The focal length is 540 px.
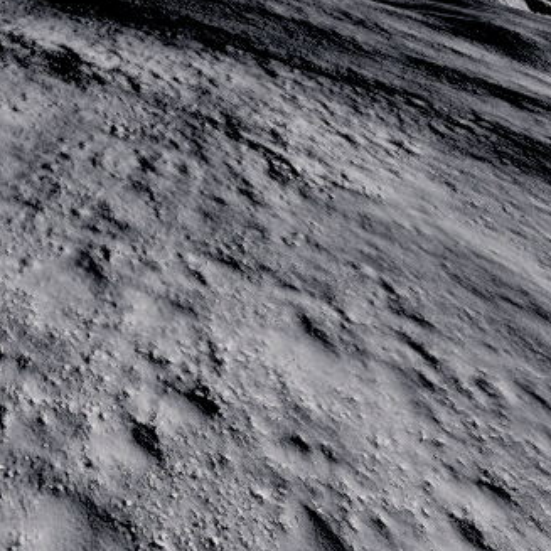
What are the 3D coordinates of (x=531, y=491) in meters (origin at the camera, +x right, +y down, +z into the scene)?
(3.53, 2.98, 8.09)

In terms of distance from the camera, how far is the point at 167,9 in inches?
1717

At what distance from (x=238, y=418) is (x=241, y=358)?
130 cm

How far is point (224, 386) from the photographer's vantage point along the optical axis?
7.72 metres

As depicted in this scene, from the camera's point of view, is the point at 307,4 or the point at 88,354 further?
the point at 307,4

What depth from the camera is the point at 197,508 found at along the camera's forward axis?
5.91m

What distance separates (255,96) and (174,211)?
51.6ft

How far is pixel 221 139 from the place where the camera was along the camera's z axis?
61.1 ft

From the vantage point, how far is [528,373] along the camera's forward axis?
1102cm

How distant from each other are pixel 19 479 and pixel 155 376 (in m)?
2.30

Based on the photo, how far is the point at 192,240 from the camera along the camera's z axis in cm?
1135

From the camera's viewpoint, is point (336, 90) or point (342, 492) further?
point (336, 90)

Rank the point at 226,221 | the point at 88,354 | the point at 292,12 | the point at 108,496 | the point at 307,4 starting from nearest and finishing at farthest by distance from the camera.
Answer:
the point at 108,496, the point at 88,354, the point at 226,221, the point at 292,12, the point at 307,4

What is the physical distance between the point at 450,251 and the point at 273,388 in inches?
366

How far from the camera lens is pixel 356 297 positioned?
1145 centimetres

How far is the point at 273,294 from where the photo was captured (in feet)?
34.3

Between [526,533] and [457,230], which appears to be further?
[457,230]

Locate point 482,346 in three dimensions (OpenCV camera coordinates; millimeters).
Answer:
(4101, 1375, 11371)

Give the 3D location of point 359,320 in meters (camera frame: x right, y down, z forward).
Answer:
(1.57, 0.84, 10.66)

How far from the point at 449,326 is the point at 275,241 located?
163 inches

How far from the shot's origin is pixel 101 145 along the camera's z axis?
14.7m

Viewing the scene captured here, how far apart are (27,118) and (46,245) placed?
7.60 m

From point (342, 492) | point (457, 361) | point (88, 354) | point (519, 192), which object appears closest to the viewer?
point (342, 492)
